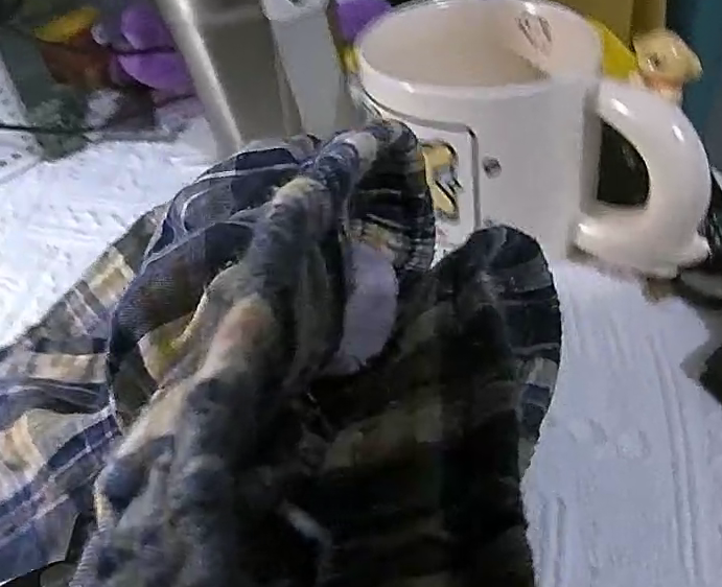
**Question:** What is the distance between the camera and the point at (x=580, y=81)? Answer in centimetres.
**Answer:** I'd estimate 20.7 cm.

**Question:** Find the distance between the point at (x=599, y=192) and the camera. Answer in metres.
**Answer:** Maybe 0.248 m.

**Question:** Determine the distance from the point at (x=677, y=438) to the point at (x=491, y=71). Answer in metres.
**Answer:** It comes to 0.174 m.

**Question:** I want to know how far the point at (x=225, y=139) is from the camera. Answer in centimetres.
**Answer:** 30.6 cm from the camera.

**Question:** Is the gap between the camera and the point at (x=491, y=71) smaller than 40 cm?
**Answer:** Yes

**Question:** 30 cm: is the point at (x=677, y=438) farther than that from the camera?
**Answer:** No

